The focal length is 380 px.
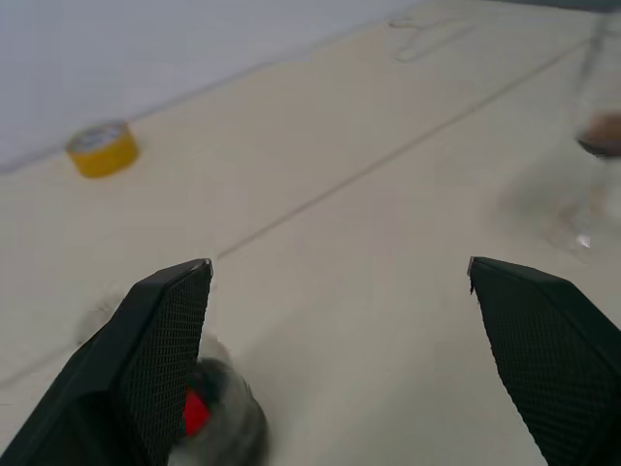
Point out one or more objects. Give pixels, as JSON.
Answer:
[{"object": "bottle", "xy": [220, 424]}]

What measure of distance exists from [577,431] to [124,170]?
0.573 meters

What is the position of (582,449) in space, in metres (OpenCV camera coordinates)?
(0.046, 0.036, 0.063)

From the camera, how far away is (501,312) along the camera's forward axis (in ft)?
0.287

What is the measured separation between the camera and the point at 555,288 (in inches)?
2.86

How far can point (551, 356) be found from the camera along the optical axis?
69mm

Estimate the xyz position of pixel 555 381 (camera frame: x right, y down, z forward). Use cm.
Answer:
(4.5, 2.7, 6.9)

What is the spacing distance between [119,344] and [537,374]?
0.077 m

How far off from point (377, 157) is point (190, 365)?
402 mm

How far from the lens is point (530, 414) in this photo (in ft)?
0.251

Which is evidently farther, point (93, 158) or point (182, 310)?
point (93, 158)

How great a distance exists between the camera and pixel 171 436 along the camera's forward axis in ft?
0.238

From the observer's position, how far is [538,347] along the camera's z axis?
7.3 cm

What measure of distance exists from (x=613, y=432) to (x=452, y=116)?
0.504 metres

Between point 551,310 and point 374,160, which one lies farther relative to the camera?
point 374,160

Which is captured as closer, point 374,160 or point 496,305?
point 496,305

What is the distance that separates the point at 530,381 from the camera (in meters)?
0.076

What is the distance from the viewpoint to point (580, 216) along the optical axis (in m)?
0.339
